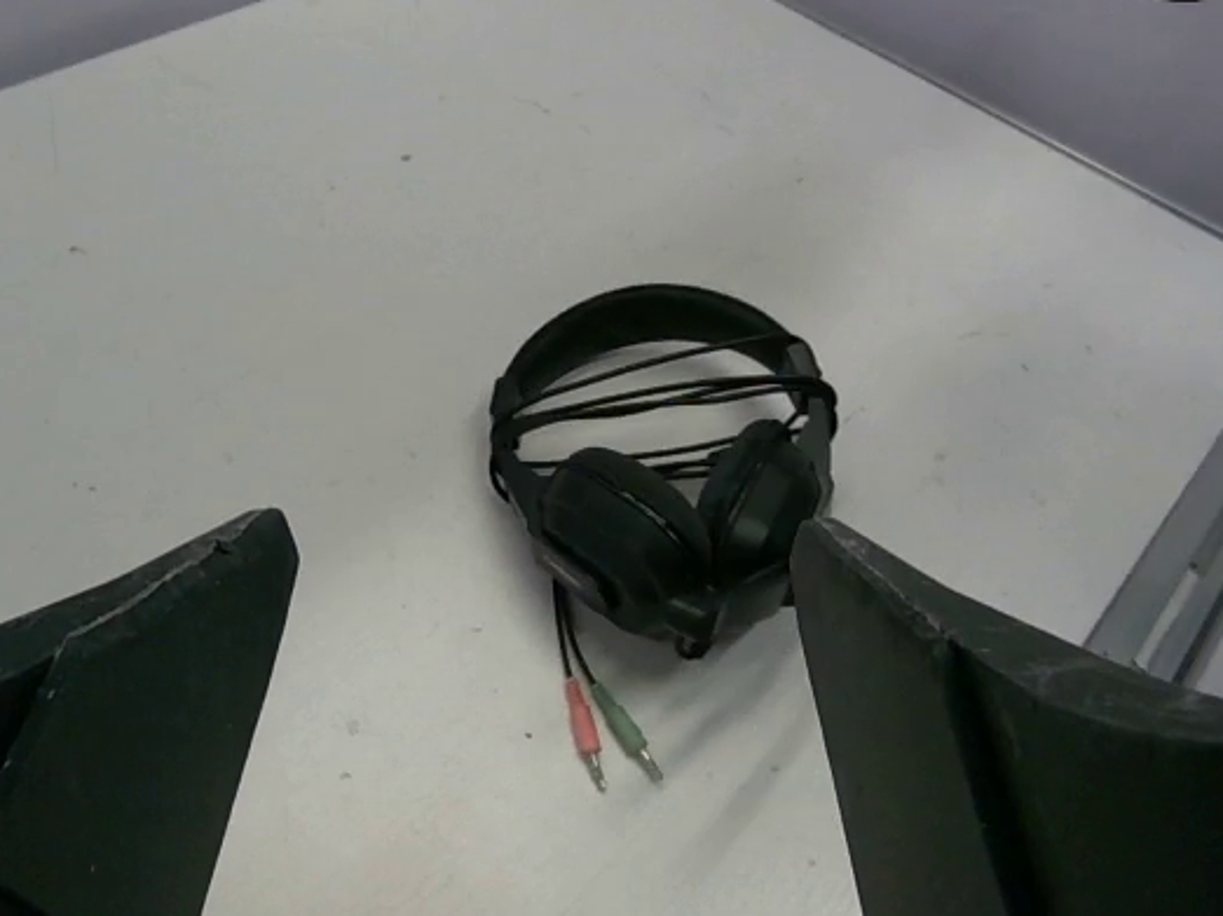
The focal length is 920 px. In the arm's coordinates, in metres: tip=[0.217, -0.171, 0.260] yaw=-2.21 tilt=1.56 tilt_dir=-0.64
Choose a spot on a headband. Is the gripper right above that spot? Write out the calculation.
Headband: pixel (647, 305)
Going straight down, the gripper lands at: (481, 893)
Gap right in the picture ≈ 0.068 m
Gap up in the picture ≈ 0.277 m
Picture right, in the arm's axes = (cos(yaw), sin(yaw)) = (cos(-2.21), sin(-2.21)) = (-0.597, -0.803)
Picture up, in the arm's axes = (-sin(yaw), cos(yaw)) = (0.803, -0.597)
Move = gap right × picture right + gap up × picture up = 0.068 × (-0.597, -0.803) + 0.277 × (0.803, -0.597) = (0.182, -0.220) m
New position = tip + move = (0.217, -0.171) + (0.182, -0.220) = (0.399, -0.391) m
Distance to move = √(0.182² + (-0.220)²) = 0.286 m
Lined up (within 0.02 m)? 0.286 ≥ 0.02, so no
